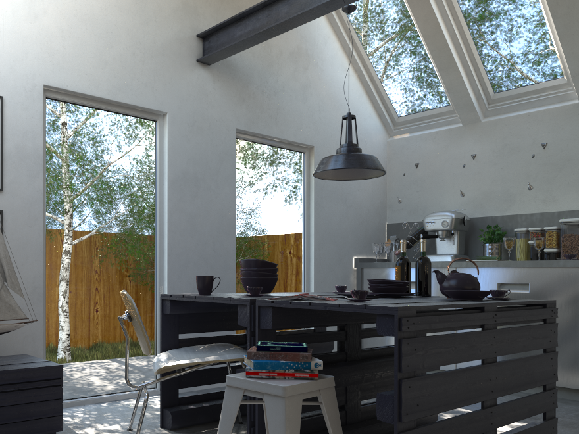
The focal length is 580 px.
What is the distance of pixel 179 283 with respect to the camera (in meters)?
4.30

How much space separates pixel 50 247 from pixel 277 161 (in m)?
2.31

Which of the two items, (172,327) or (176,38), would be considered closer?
(172,327)

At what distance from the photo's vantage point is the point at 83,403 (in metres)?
3.68

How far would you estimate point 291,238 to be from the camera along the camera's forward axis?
5.38 meters

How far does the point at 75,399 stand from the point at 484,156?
167 inches

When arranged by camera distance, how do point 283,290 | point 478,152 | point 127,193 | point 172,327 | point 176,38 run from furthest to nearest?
point 478,152
point 283,290
point 176,38
point 127,193
point 172,327

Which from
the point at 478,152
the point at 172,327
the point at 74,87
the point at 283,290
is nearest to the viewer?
the point at 172,327

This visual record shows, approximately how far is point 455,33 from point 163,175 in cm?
287

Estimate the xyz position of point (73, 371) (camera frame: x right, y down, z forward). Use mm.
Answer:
(-1475, 1050, 3689)

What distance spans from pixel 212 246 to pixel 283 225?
3.03 feet

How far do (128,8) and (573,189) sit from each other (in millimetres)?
3818

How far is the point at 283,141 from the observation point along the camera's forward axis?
5.34m

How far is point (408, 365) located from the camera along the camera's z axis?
2240 mm

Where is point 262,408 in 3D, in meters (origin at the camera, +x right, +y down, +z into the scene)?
(-0.13, 0.92, 2.71)

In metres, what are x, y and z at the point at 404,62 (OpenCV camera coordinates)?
(1.09, -1.46, 5.93)

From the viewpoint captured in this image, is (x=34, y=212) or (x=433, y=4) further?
(x=433, y=4)

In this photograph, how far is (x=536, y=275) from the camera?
4.78 meters

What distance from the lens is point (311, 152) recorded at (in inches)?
220

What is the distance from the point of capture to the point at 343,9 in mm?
3680

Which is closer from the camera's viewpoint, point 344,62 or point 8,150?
point 8,150

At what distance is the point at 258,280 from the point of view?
3.30m

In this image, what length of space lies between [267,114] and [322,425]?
293 cm
